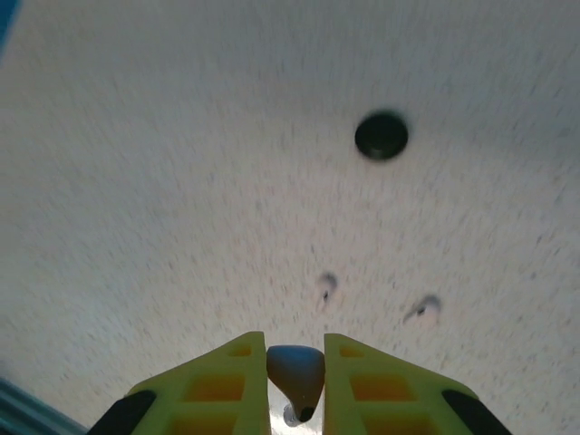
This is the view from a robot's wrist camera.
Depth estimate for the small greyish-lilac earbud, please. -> 8.8 centimeters.
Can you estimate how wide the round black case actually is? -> 4.8 centimeters.
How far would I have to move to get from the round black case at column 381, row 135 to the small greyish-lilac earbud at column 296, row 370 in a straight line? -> 27.7 centimeters.
